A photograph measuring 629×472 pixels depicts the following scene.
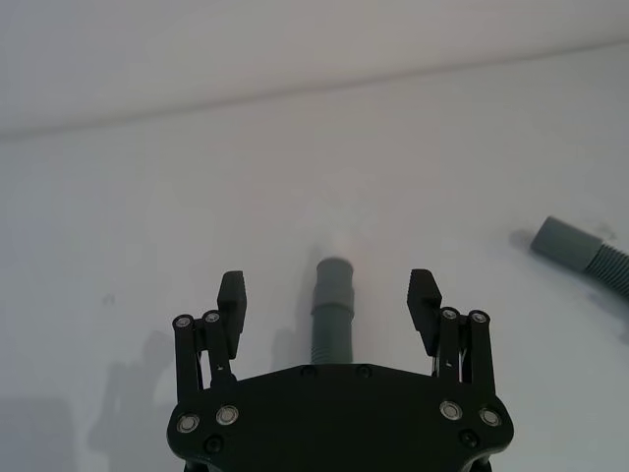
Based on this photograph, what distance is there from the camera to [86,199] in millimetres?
351

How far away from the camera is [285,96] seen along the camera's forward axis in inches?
18.79

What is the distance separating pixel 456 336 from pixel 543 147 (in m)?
0.417

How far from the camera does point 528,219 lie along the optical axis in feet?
1.276

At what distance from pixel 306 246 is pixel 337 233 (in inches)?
1.34

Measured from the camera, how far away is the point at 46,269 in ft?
0.970

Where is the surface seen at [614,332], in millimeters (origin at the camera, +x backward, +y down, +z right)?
(-301, 75, 237)

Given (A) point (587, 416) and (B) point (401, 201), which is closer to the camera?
(A) point (587, 416)

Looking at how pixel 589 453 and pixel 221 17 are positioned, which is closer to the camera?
pixel 589 453

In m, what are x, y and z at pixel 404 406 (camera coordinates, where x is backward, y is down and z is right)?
(-0.103, 0.045, 0.024)

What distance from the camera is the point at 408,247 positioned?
0.351m

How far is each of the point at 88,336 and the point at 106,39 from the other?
0.881 ft

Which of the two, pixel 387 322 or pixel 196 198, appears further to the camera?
pixel 196 198

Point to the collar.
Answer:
(334, 271)

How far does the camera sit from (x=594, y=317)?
0.311 metres

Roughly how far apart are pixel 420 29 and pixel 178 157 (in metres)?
0.338

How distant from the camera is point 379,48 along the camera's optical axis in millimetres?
472

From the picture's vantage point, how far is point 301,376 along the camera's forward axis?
0.116 metres
